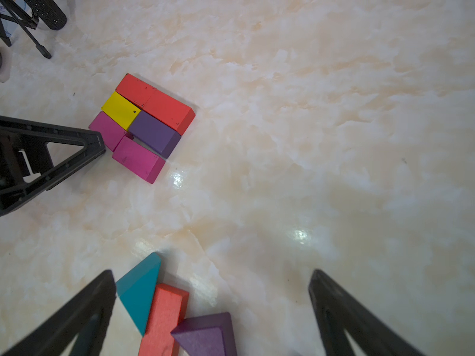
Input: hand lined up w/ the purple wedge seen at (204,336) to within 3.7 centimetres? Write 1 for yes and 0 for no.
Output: 0
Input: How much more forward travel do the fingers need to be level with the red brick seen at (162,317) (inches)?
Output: Approx. 1.4 inches.
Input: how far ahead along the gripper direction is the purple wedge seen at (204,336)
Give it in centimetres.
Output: About 1.5 centimetres along the axis.
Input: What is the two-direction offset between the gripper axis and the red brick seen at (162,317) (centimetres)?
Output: Move 4.2 centimetres left and 9.0 centimetres down.
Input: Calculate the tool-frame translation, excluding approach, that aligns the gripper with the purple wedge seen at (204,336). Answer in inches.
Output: It's 0.2 inches left and 2.9 inches down.
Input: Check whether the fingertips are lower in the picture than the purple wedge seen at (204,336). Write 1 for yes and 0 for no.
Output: 0.
